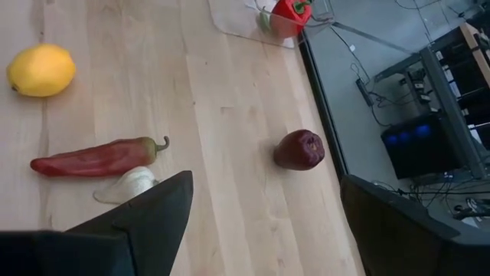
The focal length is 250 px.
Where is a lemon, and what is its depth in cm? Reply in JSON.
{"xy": [41, 69], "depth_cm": 26.1}
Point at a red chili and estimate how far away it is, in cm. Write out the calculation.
Pixel: (106, 160)
Edge pixels: (98, 146), (105, 176)
Apparent size = sqrt((105 - 98)^2 + (176 - 146)^2) = 31 px
Actual size ≈ 3.5 cm
Depth = focal length * actual size / apparent size = 250 * 3.5 / 31 = 28.2 cm
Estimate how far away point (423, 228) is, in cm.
6.4
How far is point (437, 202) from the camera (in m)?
2.504
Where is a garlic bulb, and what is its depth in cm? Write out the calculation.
Pixel: (136, 180)
Edge pixels: (102, 202), (151, 172)
Apparent size = sqrt((151 - 102)^2 + (202 - 172)^2) = 57 px
Actual size ≈ 6.6 cm
Depth = focal length * actual size / apparent size = 250 * 6.6 / 57 = 28.9 cm
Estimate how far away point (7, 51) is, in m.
0.288
